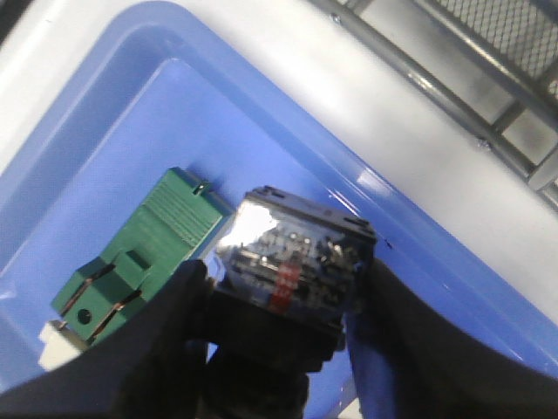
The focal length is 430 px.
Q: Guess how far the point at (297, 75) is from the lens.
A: The depth of the point at (297, 75) is 261 mm.
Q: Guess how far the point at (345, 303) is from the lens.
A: The depth of the point at (345, 303) is 102 mm.
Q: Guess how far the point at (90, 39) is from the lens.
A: The depth of the point at (90, 39) is 283 mm.
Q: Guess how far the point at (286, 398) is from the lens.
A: The depth of the point at (286, 398) is 101 mm.
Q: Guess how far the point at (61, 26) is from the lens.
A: The depth of the point at (61, 26) is 284 mm.
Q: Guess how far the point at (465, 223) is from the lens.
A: The depth of the point at (465, 223) is 242 mm.
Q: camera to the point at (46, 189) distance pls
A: Along the camera's viewing axis, the point at (46, 189) is 272 mm out.
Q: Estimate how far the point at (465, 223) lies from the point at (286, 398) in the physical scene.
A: Going straight from the point at (286, 398) to the point at (465, 223) covers 177 mm.
